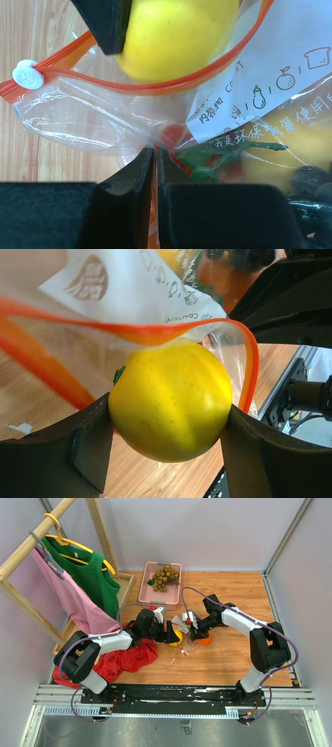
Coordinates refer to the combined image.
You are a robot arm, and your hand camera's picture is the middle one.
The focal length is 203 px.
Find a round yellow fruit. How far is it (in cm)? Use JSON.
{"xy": [171, 399], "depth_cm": 10.1}
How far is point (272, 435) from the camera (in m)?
0.079
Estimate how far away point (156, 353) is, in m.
0.111
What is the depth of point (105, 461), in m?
0.117
